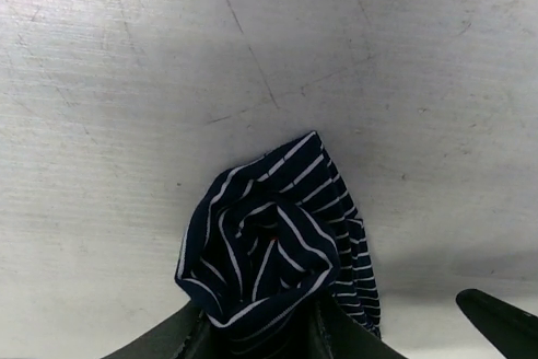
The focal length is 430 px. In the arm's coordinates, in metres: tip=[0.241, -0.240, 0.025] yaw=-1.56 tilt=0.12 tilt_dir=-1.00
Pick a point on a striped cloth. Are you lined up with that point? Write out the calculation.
Striped cloth: at (273, 236)
Spot straight below the gripper: (270, 281)
Error right in the image ≈ 0.001 m
Error up in the image ≈ 0.024 m
Image right, in the arm's axes = (cos(yaw), sin(yaw)) = (cos(-1.56), sin(-1.56)) = (0.011, -1.000)
Image up, in the arm's axes = (-sin(yaw), cos(yaw)) = (1.000, 0.011)
Move = error right × image right + error up × image up = 0.001 × (0.011, -1.000) + 0.024 × (1.000, 0.011) = (0.024, -0.001) m
Target = tip + move = (0.241, -0.240) + (0.024, -0.001) = (0.265, -0.241) m
Length of the move = √(0.024² + (-0.001)²) = 0.024 m
Lined up (within 0.02 m)? 0.024 ≥ 0.02, so no
